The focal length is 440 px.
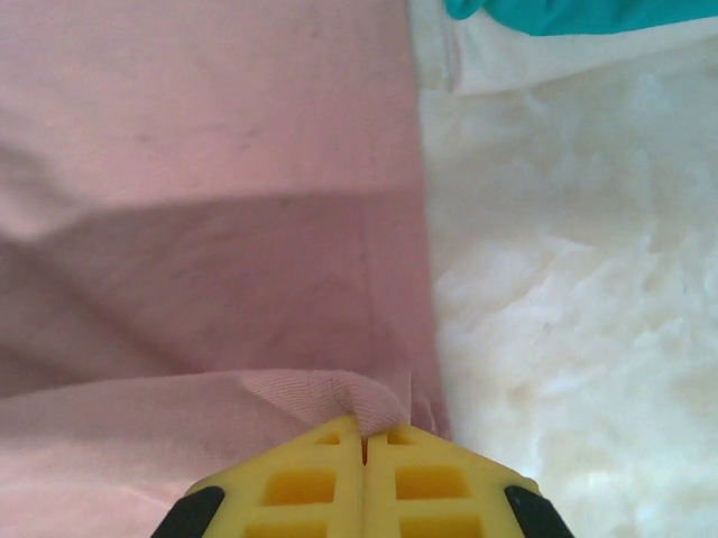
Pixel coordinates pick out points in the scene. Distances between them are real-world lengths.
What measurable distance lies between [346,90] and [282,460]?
0.152 meters

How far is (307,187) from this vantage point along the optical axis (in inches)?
7.15

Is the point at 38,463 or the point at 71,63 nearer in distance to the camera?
the point at 38,463

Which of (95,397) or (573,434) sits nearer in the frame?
(95,397)

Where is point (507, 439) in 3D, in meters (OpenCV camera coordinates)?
(0.063, 0.071, 0.187)

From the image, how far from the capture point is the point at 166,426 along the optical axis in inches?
6.10

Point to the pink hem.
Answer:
(337, 393)

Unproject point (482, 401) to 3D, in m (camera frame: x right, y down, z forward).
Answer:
(0.052, 0.054, 0.186)

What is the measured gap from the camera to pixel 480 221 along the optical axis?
0.602ft

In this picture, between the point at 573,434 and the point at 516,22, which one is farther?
the point at 573,434

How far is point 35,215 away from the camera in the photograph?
0.178 m

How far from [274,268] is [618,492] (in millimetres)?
177

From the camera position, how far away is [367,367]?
0.606 feet

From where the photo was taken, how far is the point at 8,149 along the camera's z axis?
17.8 centimetres

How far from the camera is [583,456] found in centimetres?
18.8

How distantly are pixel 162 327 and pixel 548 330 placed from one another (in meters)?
0.161

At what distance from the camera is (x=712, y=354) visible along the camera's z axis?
0.188m

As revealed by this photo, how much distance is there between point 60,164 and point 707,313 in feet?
0.915
